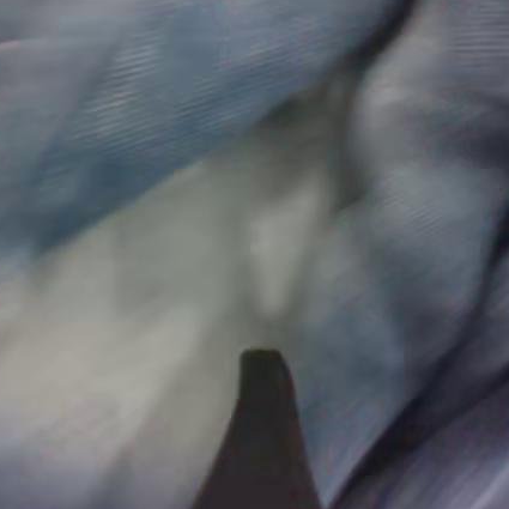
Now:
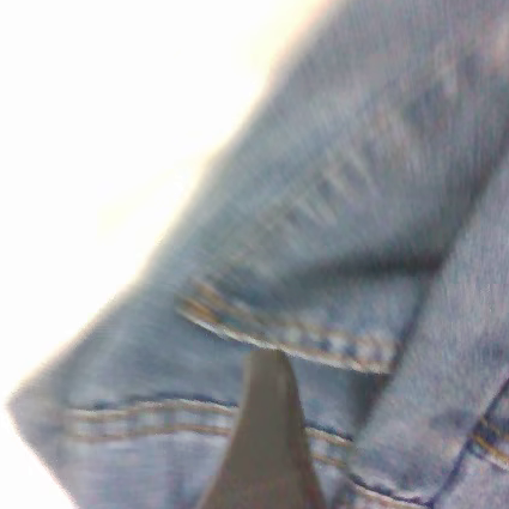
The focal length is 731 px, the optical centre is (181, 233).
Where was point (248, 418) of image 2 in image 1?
on the gripper
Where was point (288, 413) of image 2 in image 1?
on the gripper
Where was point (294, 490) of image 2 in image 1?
on the gripper
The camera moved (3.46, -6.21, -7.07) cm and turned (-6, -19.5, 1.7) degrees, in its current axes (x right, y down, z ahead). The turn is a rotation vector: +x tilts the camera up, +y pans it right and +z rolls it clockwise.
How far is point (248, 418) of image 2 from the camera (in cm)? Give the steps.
Same point in image 1: it moves with the camera, so can't triangulate
Estimated depth ≈ 10.4 cm
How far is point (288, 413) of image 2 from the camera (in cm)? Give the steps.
Same point in image 1: it moves with the camera, so can't triangulate
Estimated depth ≈ 10.3 cm
